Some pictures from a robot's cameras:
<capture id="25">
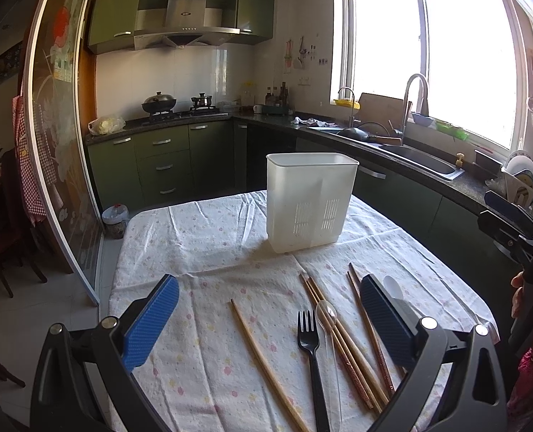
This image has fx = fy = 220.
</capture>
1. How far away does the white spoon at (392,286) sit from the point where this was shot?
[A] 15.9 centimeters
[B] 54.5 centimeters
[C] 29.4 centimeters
C
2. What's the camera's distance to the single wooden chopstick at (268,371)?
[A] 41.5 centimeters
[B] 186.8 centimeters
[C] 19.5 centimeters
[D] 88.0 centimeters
C
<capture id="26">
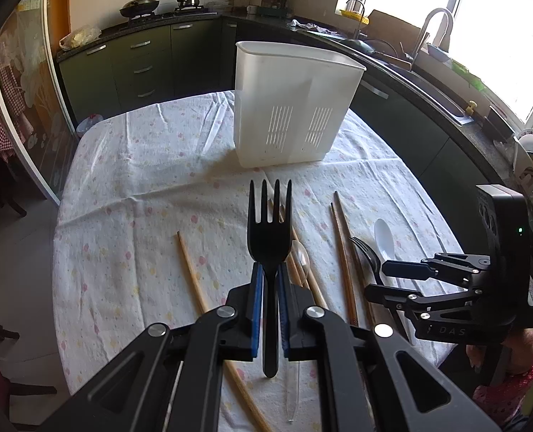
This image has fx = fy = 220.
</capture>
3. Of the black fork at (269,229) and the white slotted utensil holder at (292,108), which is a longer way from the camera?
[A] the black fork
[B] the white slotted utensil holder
B
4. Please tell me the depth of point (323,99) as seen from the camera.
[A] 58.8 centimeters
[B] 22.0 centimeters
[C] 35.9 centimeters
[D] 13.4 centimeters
B
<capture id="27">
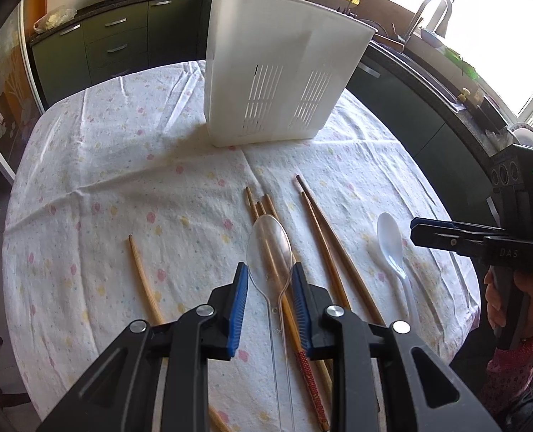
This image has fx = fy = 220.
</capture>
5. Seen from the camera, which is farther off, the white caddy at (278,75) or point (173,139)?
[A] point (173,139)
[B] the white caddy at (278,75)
A
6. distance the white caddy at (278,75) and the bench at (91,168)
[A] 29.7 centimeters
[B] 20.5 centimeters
B
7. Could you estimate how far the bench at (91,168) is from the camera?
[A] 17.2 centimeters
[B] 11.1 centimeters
A
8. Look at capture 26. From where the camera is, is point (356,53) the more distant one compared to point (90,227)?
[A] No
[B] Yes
B
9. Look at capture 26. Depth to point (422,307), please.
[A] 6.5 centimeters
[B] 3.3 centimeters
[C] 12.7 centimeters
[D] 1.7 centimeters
C
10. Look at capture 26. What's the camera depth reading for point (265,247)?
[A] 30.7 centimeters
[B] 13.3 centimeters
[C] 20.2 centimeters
B
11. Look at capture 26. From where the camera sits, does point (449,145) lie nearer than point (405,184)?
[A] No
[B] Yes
A
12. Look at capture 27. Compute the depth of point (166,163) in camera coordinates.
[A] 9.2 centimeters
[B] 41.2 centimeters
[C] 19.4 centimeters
C
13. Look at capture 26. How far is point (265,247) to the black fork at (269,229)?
1.2 centimeters.
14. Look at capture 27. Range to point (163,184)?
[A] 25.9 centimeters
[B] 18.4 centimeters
B
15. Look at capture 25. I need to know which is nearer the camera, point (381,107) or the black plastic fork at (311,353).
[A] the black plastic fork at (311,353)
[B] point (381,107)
A
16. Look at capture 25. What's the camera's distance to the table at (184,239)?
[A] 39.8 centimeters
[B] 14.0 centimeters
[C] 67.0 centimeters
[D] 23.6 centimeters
A
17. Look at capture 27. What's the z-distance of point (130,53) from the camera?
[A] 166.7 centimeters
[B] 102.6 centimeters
B
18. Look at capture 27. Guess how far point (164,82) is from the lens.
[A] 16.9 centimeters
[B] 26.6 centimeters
B
